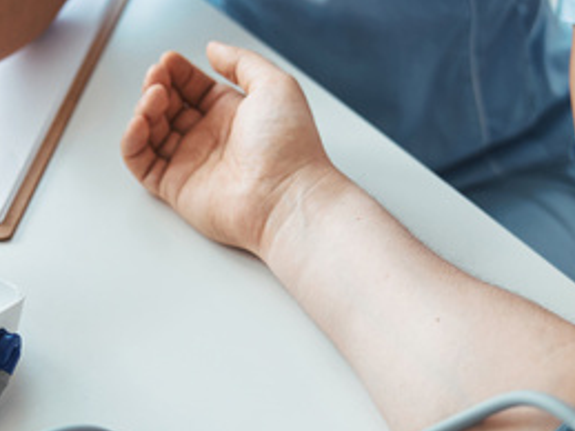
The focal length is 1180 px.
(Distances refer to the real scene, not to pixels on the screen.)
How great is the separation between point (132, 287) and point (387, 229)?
15 centimetres

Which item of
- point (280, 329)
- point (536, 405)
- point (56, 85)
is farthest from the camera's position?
point (56, 85)

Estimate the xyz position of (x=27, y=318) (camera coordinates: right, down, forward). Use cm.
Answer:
(-15, 6, 68)

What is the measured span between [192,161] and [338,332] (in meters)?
0.16

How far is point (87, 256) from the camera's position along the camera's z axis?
0.73 meters

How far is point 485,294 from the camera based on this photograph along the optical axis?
2.16ft

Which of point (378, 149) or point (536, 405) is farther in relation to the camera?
point (378, 149)

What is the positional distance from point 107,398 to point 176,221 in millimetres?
154

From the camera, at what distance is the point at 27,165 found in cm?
78

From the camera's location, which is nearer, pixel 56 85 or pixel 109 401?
pixel 109 401

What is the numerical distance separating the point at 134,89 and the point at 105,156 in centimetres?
8

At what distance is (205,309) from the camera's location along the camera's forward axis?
2.29 feet

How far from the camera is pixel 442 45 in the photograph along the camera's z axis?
3.44 feet

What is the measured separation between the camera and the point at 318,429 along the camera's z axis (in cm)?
64

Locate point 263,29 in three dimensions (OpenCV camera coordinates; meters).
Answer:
(-0.02, -0.16, 1.07)

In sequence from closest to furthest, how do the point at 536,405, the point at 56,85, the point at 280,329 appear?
the point at 536,405 → the point at 280,329 → the point at 56,85

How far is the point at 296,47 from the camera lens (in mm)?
1070

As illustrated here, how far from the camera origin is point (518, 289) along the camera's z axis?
2.33 ft

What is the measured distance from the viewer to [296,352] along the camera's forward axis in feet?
2.23

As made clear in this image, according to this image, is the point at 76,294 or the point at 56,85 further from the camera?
the point at 56,85

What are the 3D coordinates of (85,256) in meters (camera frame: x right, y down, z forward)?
(-0.13, 0.03, 0.73)

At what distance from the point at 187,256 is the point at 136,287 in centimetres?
4

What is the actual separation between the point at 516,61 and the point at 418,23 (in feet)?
0.38
